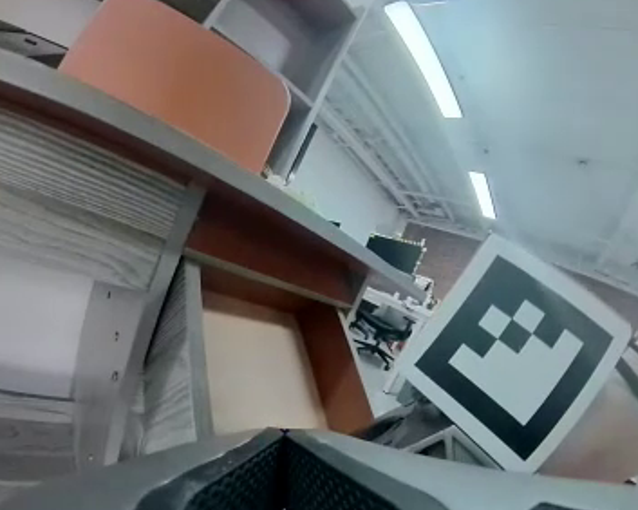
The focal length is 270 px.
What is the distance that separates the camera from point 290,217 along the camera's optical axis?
155mm

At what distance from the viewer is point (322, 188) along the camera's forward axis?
14.286 ft

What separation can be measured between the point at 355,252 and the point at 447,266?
5452 mm

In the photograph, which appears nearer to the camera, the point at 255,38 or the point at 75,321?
the point at 75,321

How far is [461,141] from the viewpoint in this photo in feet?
10.435

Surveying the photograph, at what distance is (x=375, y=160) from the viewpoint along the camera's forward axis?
14.515 feet

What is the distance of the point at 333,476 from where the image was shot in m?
0.068

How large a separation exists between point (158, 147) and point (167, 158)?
0.049 feet

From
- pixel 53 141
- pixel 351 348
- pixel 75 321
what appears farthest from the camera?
pixel 75 321

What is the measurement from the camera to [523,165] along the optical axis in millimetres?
2995

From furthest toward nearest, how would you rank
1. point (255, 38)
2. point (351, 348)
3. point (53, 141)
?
point (255, 38) > point (351, 348) > point (53, 141)

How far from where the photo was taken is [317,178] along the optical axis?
4238 millimetres

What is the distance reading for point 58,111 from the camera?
79 millimetres

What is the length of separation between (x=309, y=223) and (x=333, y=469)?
129 millimetres

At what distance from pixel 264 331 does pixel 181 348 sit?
14.5 centimetres

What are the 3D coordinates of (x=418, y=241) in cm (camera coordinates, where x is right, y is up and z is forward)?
(205.2, 30.2, 557.6)

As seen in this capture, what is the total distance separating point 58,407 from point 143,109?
49.4cm

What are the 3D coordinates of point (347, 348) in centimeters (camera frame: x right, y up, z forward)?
(3.2, -9.7, 27.5)

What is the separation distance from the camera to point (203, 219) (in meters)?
0.163

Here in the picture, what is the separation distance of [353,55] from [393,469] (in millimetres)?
3328

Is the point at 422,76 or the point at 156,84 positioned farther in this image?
the point at 422,76

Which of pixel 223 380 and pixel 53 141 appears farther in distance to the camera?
pixel 223 380

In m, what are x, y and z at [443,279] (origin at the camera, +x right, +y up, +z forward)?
(2.388, -0.426, 5.040)
